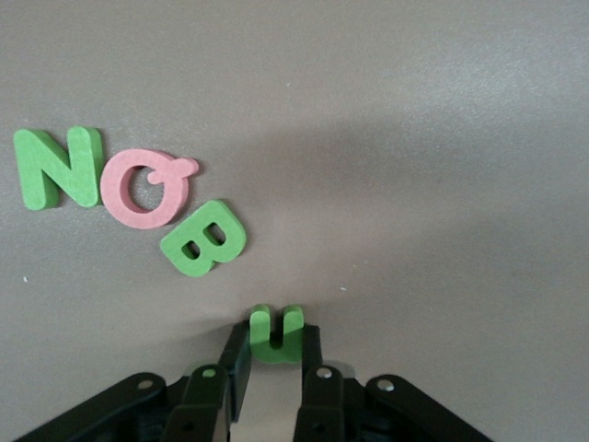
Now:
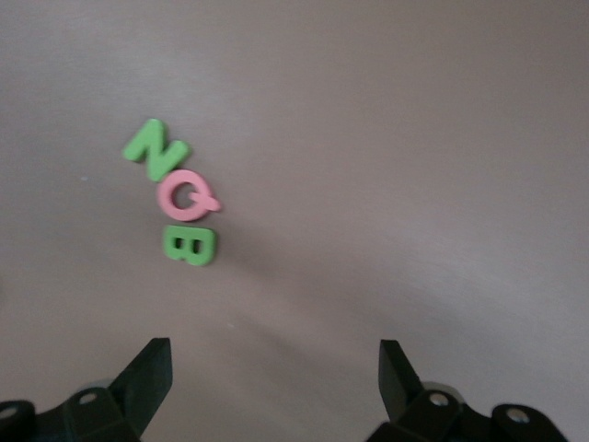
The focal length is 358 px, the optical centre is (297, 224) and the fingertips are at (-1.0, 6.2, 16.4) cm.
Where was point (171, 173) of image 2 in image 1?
[103, 174]
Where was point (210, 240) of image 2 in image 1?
[223, 211]
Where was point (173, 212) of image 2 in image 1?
[150, 219]
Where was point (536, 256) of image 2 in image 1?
out of view
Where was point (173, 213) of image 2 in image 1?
[151, 220]
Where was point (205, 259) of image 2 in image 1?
[241, 236]
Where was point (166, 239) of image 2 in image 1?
[175, 258]
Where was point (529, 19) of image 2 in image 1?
out of view
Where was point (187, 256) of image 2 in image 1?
[216, 254]
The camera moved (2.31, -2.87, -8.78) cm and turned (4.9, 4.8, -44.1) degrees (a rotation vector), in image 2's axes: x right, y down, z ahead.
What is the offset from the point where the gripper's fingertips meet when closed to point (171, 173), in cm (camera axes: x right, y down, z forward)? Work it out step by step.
Same point in image 1: (103, 174)
Lens distortion: small
With the camera's turn undone = (103, 174) rotated by (-4.9, -4.8, 44.1) degrees = (152, 67)
Shift in y = 67 - 173 = -106 px
Pixels from centre = 67 - 224 = -157 px
Depth = (focal length × move down - pixels from centre × move ahead) / shift = (358 × (-2.87) - (-157) × (-8.78)) / (-106) = (-1027.46 - 1378.46) / (-106) = -2405.92 / (-106) = 22.7 cm
Right of the camera = (x - centre x) × depth / focal length = (171 - 297) × 22.7 / 358 = -8.0 cm
Down from the camera = (y - centre y) × depth / focal length = (173 - 224) × 22.7 / 358 = -3.2 cm
From the fingertips = (right, down, depth) - fingertips = (-8.0, -3.2, 22.7) - (-1.0, 6.2, 16.4) = (-7.0, -9.4, 6.3) cm
If I closed now, would that point be between the fingertips? no
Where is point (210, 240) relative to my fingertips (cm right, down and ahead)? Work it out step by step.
Same point in image 1: (223, 211)
Lens distortion: small
With the camera's turn undone = (223, 211) rotated by (-4.9, -4.8, 44.1) degrees = (214, 179)
Shift in y = 179 - 240 = -61 px
Pixels from centre = 179 - 224 = -45 px
Depth = (focal length × move down - pixels from centre × move ahead) / shift = (358 × (-2.87) - (-45) × (-8.78)) / (-61) = (-1027.46 - 395.1) / (-61) = -1422.56 / (-61) = 23.3 cm
Right of the camera = (x - centre x) × depth / focal length = (210 - 297) × 23.3 / 358 = -5.7 cm
Down from the camera = (y - centre y) × depth / focal length = (240 - 224) × 23.3 / 358 = 1.0 cm
From the fingertips = (right, down, depth) - fingertips = (-5.7, 1.0, 23.3) - (-1.0, 6.2, 16.4) = (-4.7, -5.2, 6.9) cm
If I closed now, would that point be between the fingertips? no
